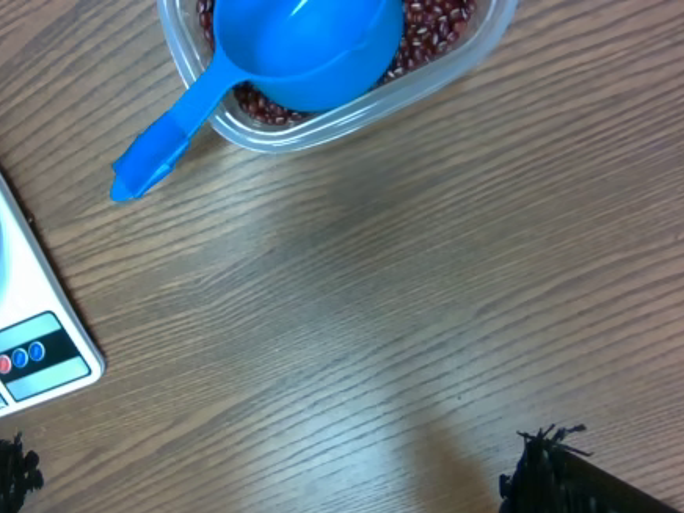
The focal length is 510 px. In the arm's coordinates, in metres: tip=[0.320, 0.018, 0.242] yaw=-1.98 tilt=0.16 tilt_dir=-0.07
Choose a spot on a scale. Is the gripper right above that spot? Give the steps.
Scale: at (10, 355)
Going straight down, the gripper lands at: (294, 229)
Gap right in the image ≈ -0.198 m
Gap up in the image ≈ -0.089 m
Image right, in the arm's axes = (cos(yaw), sin(yaw)) = (cos(-1.98), sin(-1.98)) = (-0.398, -0.917)
Image up, in the arm's axes = (-sin(yaw), cos(yaw)) = (0.917, -0.398)
Move = gap right × image right + gap up × image up = -0.198 × (-0.398, -0.917) + (-0.089) × (0.917, -0.398) = (-0.003, 0.217) m
New position = tip + move = (0.320, 0.018) + (-0.003, 0.217) = (0.317, 0.235) m
Distance to move = √((-0.003)² + 0.217²) = 0.217 m
Lined up (within 0.02 m)? 0.217 ≥ 0.02, so no
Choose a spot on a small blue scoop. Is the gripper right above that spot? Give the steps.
Small blue scoop: at (312, 47)
Going straight down, the gripper lands at: (294, 229)
Gap right in the image ≈ 0.008 m
Gap up in the image ≈ 0.099 m
Image right, in the arm's axes = (cos(yaw), sin(yaw)) = (cos(-1.98), sin(-1.98)) = (-0.398, -0.917)
Image up, in the arm's axes = (-sin(yaw), cos(yaw)) = (0.917, -0.398)
Move = gap right × image right + gap up × image up = 0.008 × (-0.398, -0.917) + 0.099 × (0.917, -0.398) = (0.088, -0.047) m
New position = tip + move = (0.320, 0.018) + (0.088, -0.047) = (0.408, -0.029) m
Distance to move = √(0.088² + (-0.047)²) = 0.100 m
Lined up (within 0.02 m)? 0.100 ≥ 0.02, so no
